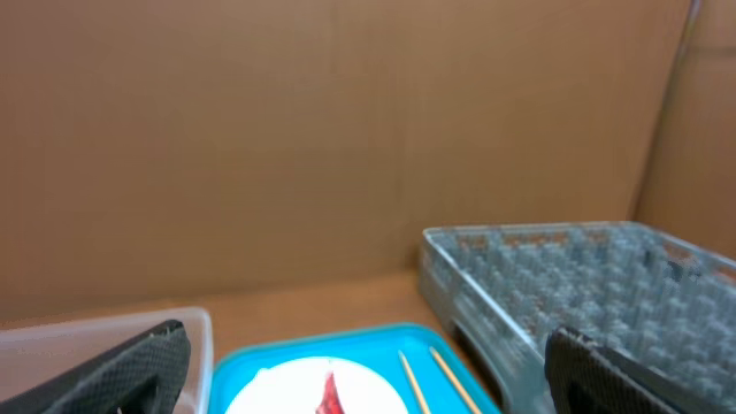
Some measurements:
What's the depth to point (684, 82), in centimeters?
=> 86.1 centimeters or so.
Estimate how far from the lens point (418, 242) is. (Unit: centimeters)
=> Its depth is about 74.4 centimeters.
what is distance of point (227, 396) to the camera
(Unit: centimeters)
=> 42.9 centimeters from the camera.
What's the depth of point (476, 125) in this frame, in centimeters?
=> 70.4 centimeters from the camera.
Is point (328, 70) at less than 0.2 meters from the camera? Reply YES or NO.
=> NO
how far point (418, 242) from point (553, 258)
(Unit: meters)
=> About 0.266 meters apart.
